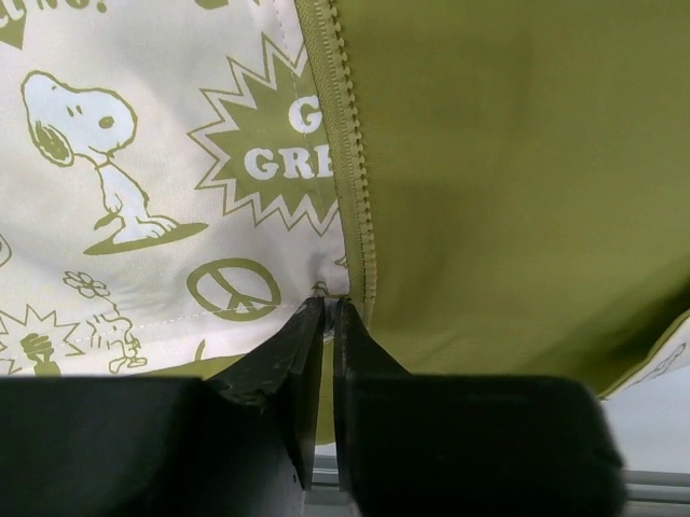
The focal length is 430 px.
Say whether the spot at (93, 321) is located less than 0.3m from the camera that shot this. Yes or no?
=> yes
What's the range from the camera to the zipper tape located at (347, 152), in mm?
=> 122mm
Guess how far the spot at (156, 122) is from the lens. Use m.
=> 0.118m
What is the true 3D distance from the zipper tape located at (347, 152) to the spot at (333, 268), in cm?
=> 3.9cm
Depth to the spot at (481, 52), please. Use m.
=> 0.112m
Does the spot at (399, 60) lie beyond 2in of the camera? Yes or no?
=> yes
